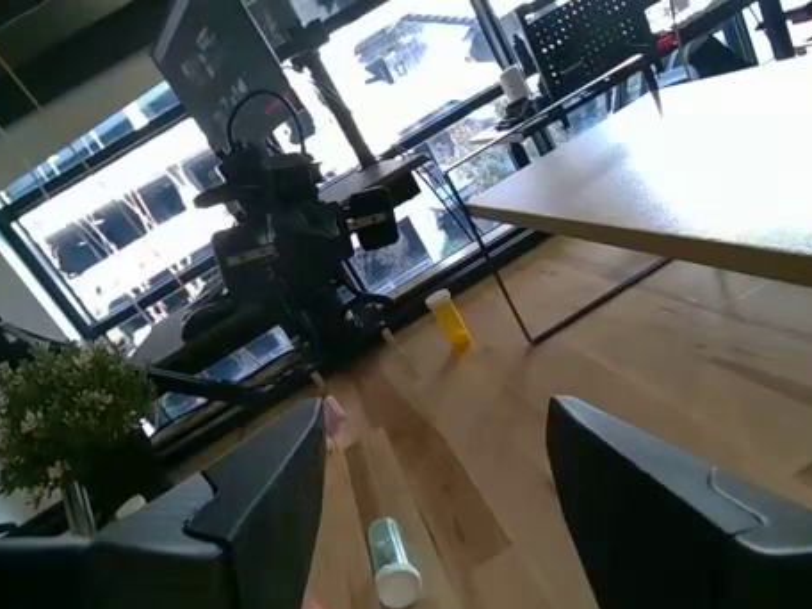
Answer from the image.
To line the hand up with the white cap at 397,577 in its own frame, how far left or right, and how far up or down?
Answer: 0.7 cm left / 20.0 cm down
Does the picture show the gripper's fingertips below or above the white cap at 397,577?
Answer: above
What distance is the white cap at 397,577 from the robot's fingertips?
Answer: approx. 25.9 cm
